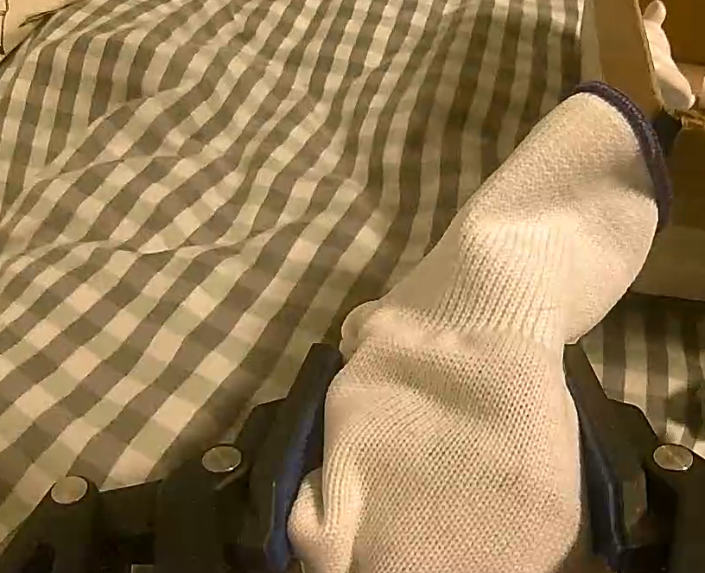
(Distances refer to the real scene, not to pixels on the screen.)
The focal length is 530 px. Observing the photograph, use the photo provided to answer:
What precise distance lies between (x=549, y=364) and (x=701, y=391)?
138mm

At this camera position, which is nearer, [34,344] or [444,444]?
[444,444]

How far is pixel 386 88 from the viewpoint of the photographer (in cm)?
27.4

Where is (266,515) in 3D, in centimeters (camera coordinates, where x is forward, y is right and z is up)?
(7.4, -1.4, -3.4)

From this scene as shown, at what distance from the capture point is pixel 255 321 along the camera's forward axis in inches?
6.87

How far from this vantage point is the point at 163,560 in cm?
6.2

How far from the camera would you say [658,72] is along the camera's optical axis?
0.652ft

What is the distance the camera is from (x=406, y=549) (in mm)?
74

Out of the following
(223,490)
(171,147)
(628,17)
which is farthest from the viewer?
(171,147)

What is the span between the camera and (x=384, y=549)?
76mm

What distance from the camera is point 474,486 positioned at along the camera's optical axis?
7.7 centimetres

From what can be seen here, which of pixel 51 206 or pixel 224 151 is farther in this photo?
pixel 224 151

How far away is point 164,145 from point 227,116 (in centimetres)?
4.3

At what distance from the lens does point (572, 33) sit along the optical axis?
275 mm

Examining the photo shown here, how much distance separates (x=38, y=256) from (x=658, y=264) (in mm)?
228

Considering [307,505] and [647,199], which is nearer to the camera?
[307,505]

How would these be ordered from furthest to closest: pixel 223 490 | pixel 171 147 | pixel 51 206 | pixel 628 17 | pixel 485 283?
1. pixel 171 147
2. pixel 51 206
3. pixel 628 17
4. pixel 485 283
5. pixel 223 490

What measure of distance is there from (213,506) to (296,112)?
234 mm

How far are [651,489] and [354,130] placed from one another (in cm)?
23.0

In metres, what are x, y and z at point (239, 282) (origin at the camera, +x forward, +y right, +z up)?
(0.186, -0.040, 0.001)

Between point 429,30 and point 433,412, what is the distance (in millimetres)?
273

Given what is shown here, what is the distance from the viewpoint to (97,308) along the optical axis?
0.164 metres

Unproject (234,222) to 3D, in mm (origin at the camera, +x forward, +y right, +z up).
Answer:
(215, -49, 25)
